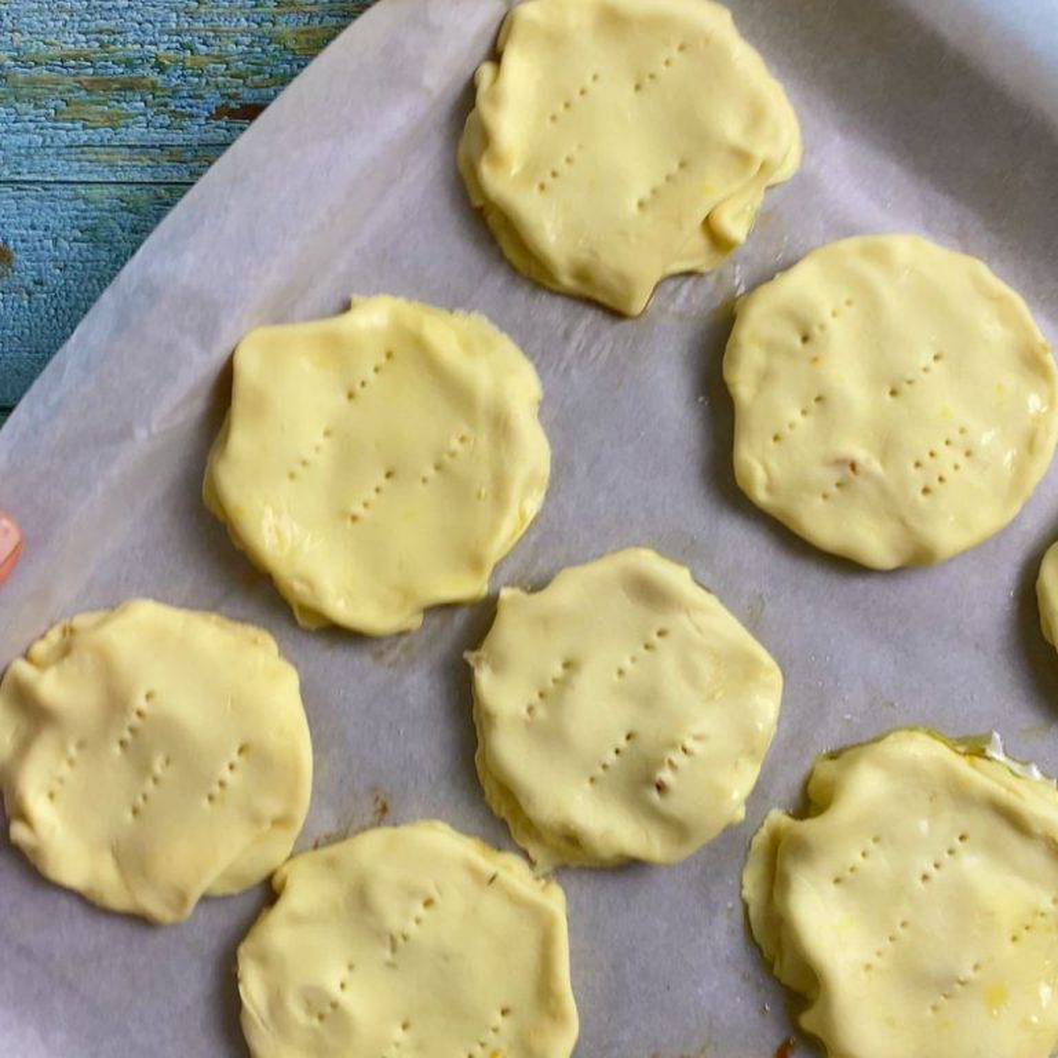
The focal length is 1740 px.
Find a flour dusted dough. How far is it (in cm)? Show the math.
Pixel: (380, 460)
Edge pixels: (240, 546), (532, 367)
Span in pixels = √((532 - 240)² + (546 - 367)²) = 342 px
Actual span ≈ 10.0 cm
Distance = focal length · actual span / span in pixels = 1740 · 10.0 / 342 = 50.9 cm
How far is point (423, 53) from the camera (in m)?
0.504
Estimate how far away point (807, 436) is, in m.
0.517
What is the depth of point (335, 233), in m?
0.506
